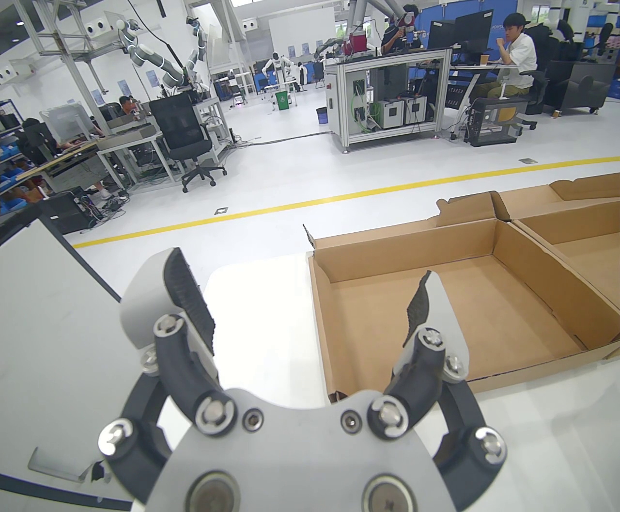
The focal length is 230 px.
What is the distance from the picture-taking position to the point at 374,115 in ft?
9.379

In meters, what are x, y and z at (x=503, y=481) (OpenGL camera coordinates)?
(0.182, -0.201, -0.182)

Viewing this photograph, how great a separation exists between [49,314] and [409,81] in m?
4.386

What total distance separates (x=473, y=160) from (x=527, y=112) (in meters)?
1.908

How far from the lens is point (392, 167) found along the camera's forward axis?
239.0 cm

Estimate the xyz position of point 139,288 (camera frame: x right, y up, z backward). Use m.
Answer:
(-0.064, -0.012, -0.089)

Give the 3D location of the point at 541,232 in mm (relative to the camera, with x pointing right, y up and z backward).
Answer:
(404, 45, -365)

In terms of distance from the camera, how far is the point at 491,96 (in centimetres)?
240.9

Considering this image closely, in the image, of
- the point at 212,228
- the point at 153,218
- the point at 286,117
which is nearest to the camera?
the point at 212,228

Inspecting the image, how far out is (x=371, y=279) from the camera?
0.398 metres

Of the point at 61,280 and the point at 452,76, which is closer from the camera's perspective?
the point at 61,280

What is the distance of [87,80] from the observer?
10.972ft

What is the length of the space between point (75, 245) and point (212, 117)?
2558mm

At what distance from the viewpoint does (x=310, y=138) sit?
3576 millimetres

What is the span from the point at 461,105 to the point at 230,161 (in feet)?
10.122

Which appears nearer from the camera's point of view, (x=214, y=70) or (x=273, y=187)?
(x=273, y=187)

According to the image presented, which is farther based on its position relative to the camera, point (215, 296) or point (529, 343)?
point (215, 296)

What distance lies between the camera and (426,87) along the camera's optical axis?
2825 millimetres

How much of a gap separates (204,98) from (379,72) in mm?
2597

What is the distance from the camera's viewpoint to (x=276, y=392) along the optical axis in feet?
0.958

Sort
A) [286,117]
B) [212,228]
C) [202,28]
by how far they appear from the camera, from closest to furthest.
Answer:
[212,228], [202,28], [286,117]

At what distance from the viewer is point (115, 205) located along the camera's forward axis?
2.988 meters

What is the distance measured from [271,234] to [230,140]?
294.1 cm
